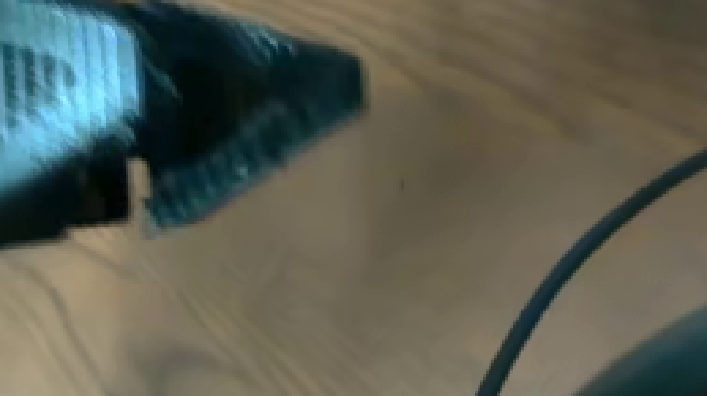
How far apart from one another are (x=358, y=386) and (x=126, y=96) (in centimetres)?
31.4

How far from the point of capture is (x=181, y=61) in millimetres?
216

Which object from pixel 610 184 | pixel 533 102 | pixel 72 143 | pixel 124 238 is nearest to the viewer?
pixel 72 143

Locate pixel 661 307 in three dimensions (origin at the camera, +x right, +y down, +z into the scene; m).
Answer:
(0.115, 0.042, 0.364)

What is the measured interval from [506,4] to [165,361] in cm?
28.6

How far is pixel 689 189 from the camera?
14.81 inches

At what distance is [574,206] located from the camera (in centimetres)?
40.5

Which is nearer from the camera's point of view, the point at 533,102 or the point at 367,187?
the point at 533,102

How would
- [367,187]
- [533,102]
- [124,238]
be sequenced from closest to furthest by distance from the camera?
[533,102] < [367,187] < [124,238]

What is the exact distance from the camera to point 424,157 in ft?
1.543

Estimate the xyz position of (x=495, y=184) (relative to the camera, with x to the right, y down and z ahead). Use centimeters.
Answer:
(6.4, -0.6, 43.6)

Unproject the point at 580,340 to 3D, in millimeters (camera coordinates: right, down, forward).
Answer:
(89, 58, 379)

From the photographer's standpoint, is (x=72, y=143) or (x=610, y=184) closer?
(x=72, y=143)

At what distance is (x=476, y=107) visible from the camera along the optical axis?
46.1 cm

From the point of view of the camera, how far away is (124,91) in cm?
14.6

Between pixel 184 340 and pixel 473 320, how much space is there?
0.200 m

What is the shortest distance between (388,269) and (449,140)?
0.072 meters

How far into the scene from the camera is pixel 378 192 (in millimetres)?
480

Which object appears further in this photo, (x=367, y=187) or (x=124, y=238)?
(x=124, y=238)

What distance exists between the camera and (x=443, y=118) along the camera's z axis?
472 millimetres

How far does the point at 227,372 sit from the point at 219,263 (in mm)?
73

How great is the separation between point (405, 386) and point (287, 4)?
11.35 inches

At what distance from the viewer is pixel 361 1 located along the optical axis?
551 millimetres
